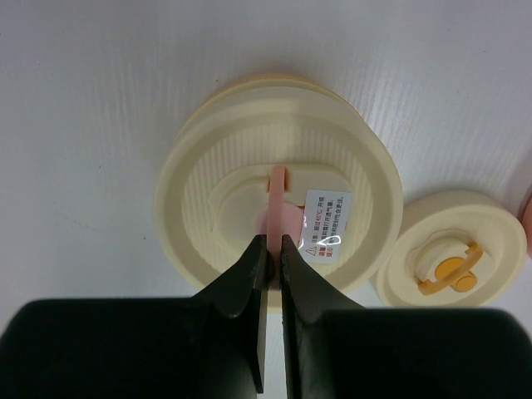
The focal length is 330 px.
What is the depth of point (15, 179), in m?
0.207
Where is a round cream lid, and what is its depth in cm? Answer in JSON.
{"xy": [250, 150], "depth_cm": 14.1}
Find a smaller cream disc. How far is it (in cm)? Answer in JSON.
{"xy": [490, 233], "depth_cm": 23.5}
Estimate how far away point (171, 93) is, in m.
0.188
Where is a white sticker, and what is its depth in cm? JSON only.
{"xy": [326, 223], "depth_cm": 15.4}
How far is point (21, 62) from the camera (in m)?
0.175
